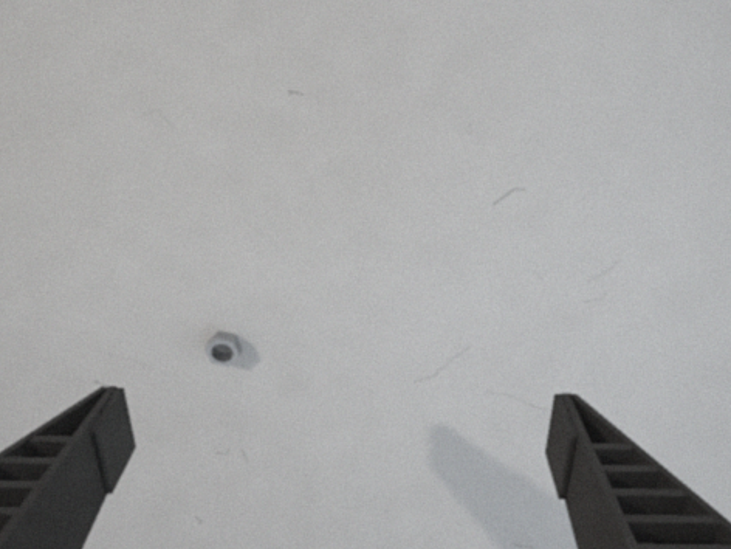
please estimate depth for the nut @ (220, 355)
216 millimetres from the camera.

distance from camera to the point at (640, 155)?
Estimated at 185 millimetres.

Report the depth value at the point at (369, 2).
168 millimetres, roughly.

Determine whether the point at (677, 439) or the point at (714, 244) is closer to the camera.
The point at (714, 244) is closest.

